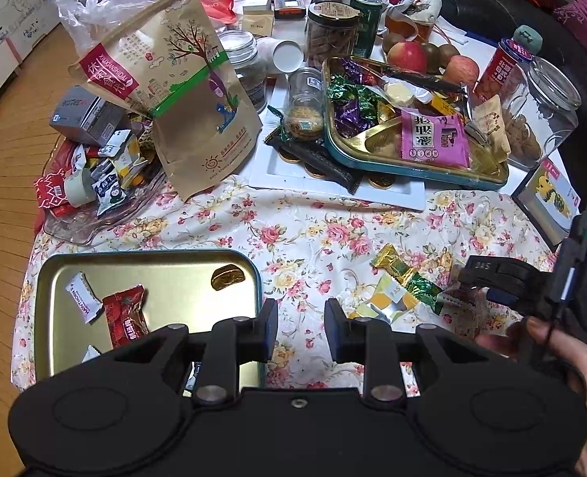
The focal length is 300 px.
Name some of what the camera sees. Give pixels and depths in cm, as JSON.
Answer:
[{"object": "red packet", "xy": [125, 318], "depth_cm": 27.1}, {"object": "teal-rimmed gold tray", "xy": [436, 175], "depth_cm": 34.6}, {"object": "gold candy", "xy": [228, 275], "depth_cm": 32.2}, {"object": "white packet", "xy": [82, 297], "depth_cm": 29.3}, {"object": "brown paper bag", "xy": [177, 95], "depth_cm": 27.5}]

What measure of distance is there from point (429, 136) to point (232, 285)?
0.300 m

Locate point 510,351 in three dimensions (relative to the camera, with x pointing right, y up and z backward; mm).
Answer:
(177, -94, -183)

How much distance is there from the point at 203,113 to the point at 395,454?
0.342 metres

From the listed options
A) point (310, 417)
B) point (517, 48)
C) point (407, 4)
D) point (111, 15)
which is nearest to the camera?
point (310, 417)

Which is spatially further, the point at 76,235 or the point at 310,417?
the point at 76,235

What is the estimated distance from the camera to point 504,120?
373 millimetres

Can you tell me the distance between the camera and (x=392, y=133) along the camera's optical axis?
1.141ft

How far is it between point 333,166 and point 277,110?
4.04 inches

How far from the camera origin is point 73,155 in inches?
14.13

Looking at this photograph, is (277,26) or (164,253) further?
(277,26)

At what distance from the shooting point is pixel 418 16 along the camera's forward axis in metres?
0.456

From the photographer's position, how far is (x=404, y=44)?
412mm

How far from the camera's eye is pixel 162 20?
0.790 ft

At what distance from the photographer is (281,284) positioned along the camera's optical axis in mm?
328

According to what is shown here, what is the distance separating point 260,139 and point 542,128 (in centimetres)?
43.5

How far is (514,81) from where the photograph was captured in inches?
13.04

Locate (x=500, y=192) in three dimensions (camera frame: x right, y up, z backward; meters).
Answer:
(0.326, 0.072, -0.384)
